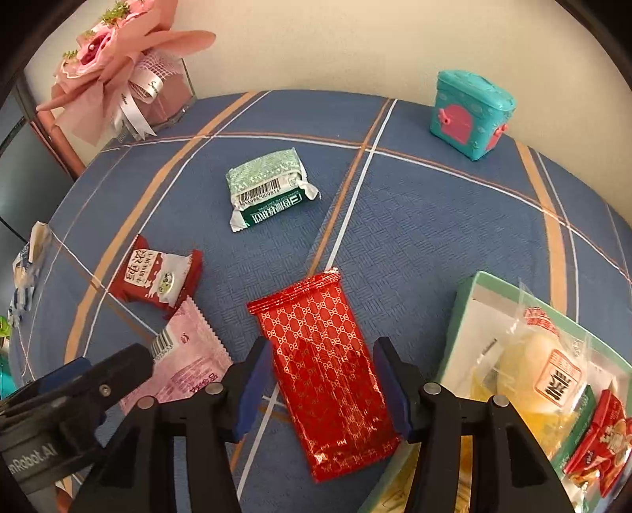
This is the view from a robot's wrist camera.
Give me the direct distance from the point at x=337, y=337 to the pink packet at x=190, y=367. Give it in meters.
That's roughly 0.086 meters.
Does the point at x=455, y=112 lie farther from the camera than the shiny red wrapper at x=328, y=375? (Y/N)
Y
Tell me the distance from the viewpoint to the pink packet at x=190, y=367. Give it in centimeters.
Looks like 11.3 centimeters.
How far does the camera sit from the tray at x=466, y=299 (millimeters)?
The camera is 119 millimeters from the tray at x=466, y=299.
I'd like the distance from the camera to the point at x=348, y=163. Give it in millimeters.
Somewhere near 202 millimeters.
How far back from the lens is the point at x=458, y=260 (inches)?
Its depth is about 6.2 inches.
